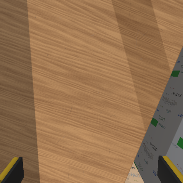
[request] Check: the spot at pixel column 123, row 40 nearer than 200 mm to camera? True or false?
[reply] false
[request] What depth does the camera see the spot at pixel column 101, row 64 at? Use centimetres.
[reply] 27.3
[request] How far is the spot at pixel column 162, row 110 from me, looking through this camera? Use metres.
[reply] 0.662
